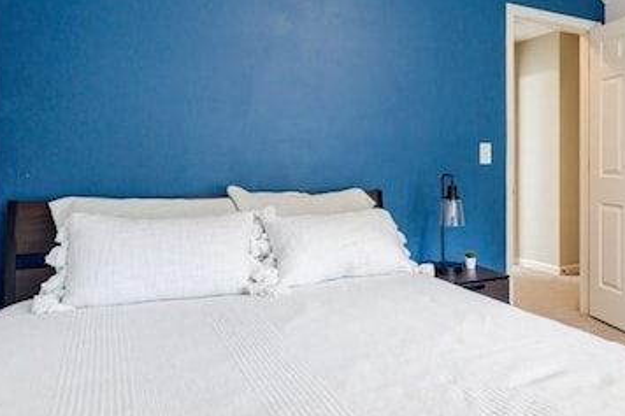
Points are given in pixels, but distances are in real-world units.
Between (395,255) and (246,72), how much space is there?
1124 millimetres

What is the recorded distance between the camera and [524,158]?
5.05m

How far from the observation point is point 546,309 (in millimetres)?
3540

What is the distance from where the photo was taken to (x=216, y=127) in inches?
92.0

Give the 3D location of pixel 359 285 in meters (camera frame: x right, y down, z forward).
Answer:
(0.19, 0.29, 1.83)

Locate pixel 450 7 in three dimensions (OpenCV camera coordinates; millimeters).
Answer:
(823, -1184, 2742)

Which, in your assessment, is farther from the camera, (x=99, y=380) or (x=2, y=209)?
(x=2, y=209)

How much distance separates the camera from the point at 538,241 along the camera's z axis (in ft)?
16.0

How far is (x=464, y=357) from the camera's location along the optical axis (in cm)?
110

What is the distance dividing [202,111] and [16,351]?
1295mm

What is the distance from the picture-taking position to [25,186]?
2.12 metres

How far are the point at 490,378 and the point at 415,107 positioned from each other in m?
1.97

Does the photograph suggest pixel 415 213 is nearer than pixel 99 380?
No

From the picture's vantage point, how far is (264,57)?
239 cm

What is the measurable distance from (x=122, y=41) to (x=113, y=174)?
1.87 feet

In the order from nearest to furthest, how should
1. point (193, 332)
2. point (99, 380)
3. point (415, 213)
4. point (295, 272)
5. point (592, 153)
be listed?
point (99, 380), point (193, 332), point (295, 272), point (415, 213), point (592, 153)

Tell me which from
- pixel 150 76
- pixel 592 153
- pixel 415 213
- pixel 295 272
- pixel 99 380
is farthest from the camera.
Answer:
pixel 592 153

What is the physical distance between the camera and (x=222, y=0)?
2314 mm

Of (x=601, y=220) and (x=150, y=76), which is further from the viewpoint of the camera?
(x=601, y=220)

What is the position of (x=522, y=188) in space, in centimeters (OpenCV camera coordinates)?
(233, -22, 509)

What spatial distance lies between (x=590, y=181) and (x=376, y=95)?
180 cm

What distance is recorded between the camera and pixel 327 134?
2.52 m

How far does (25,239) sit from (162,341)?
103 centimetres
